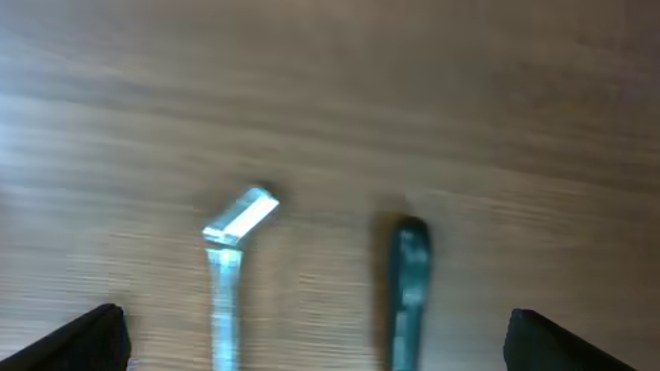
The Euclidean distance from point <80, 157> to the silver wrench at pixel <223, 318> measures 10.1 cm.
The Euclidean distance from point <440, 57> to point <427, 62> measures 0.8 cm.
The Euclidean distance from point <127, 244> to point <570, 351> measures 18.3 cm.
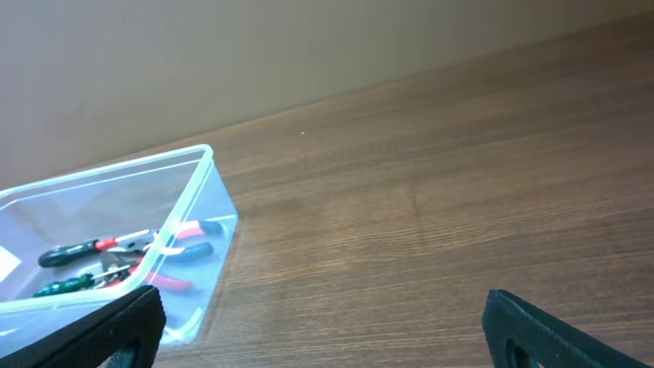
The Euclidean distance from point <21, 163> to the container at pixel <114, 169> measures 48.7 cm.
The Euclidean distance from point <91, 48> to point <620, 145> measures 74.4 cm.
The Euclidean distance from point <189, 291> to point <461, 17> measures 55.8 cm.
